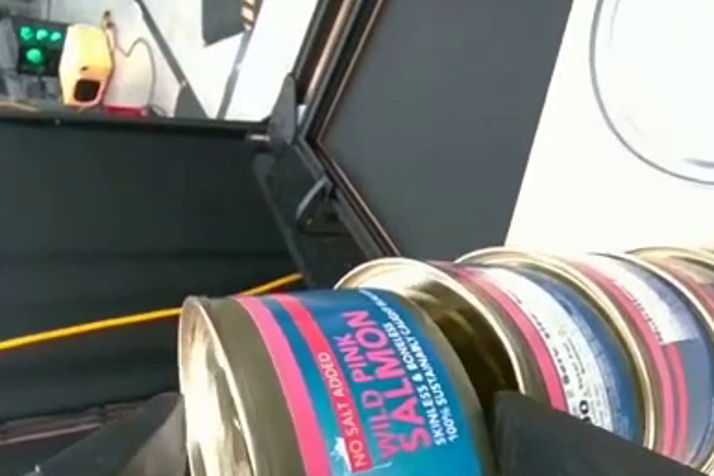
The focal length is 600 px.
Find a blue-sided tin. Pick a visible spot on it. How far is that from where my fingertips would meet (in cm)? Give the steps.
Where the fingertips would meet: pixel (345, 427), depth ≈ 11.0 cm
Blue-sided tin: pixel (689, 382), depth ≈ 14.4 cm
Ahead = object depth − fingertip depth = 14.4 − 11.0 = 3.4 cm
Right of the fingertips ≈ 8.7 cm
Down from the fingertips ≈ -0.4 cm
Distance = √(ahead² + right² + down²) = √(3.4² + 8.7² + (-0.4)²) = 9.3 cm
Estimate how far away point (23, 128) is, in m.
1.703
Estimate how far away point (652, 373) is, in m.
0.137
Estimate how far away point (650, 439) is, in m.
0.136
